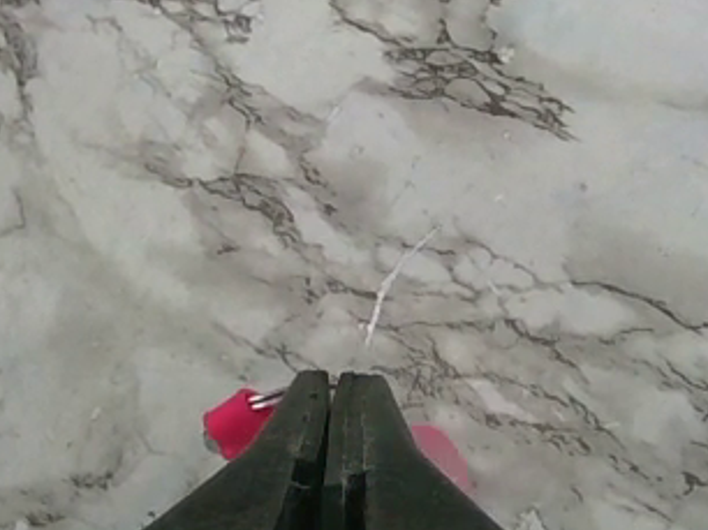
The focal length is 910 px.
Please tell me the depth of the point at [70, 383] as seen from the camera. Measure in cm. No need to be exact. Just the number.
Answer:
30
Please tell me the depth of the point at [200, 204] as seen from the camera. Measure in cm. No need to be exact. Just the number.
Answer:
31
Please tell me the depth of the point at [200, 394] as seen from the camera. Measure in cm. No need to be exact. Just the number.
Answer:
28
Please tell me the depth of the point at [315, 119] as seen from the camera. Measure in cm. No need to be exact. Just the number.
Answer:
31
